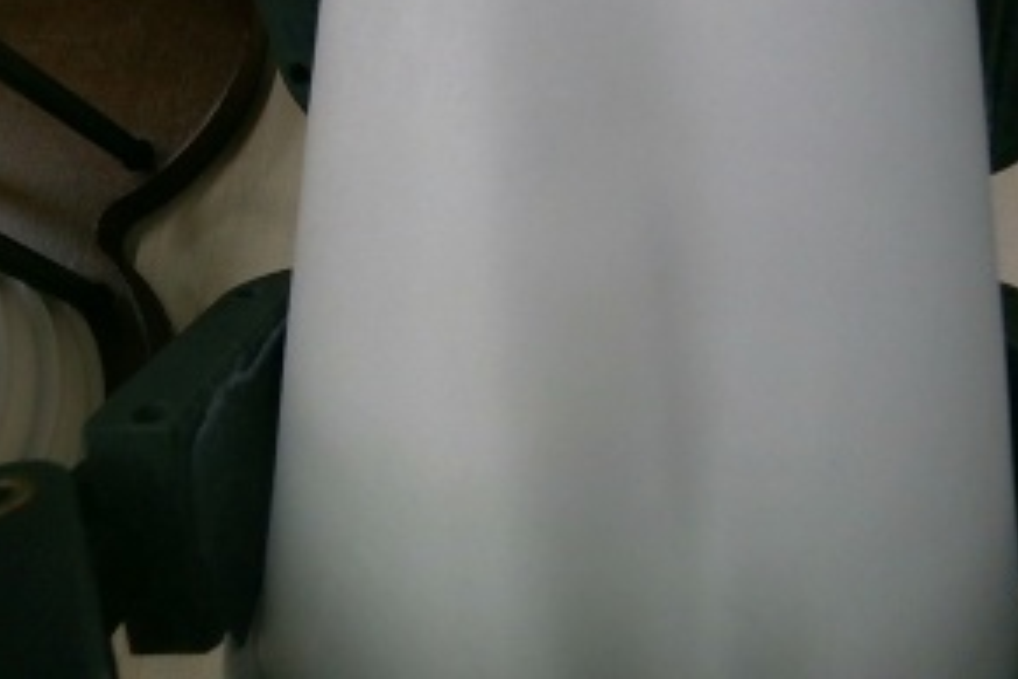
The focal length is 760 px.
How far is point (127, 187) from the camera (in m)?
0.185
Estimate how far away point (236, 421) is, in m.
0.063
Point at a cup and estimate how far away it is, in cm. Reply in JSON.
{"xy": [641, 190], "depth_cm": 5.1}
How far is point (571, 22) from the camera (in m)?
0.052
